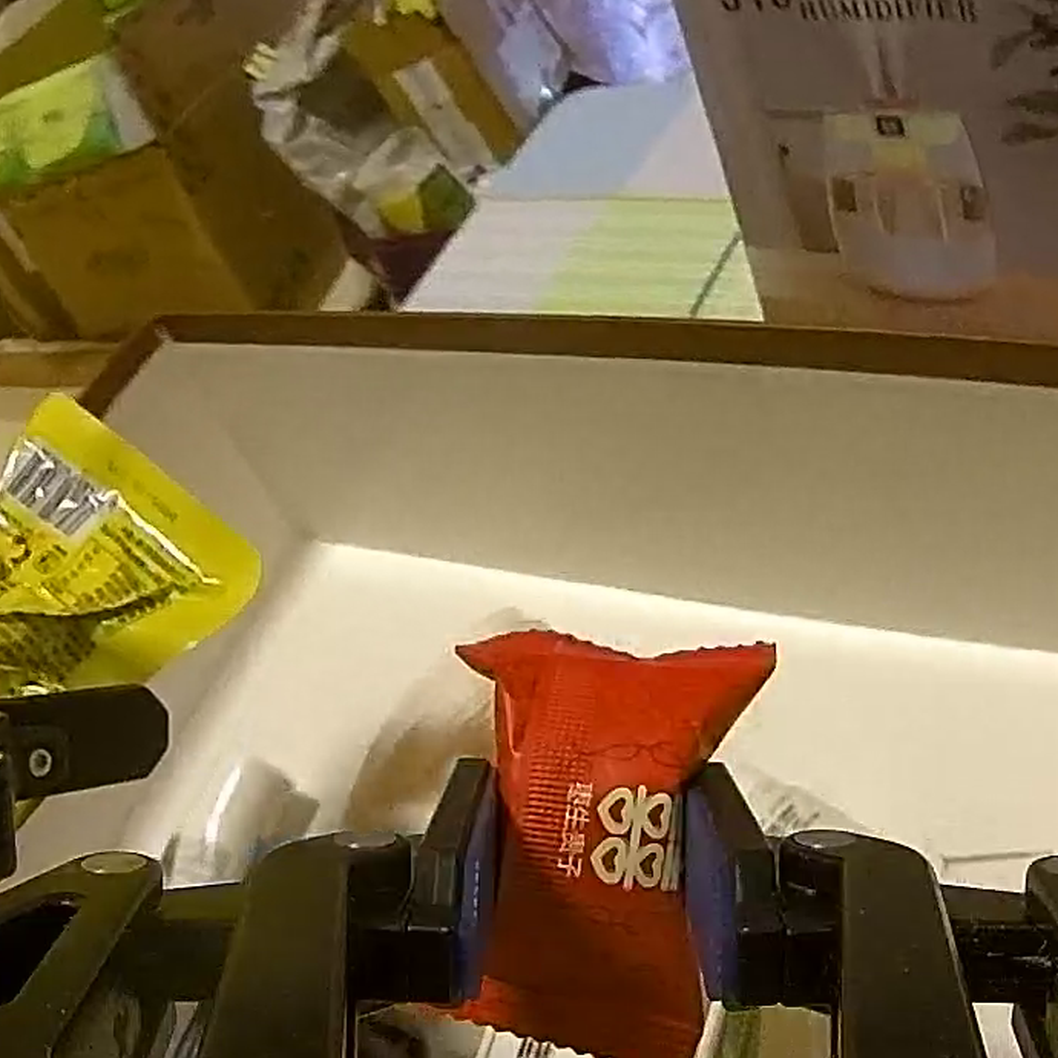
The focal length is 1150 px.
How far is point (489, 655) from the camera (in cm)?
14.5
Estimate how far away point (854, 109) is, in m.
0.344
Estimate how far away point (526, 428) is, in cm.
32.2
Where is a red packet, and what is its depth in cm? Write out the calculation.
Position in the image: (603, 738)
Edges: (592, 1054), (617, 651)
Apparent span = √((617 − 592)² + (1054 − 651)²) = 404 px
Physical span ≈ 5.1 cm
Depth = focal length × physical span ÷ apparent span = 1150 × 5.1 ÷ 404 = 14.5 cm
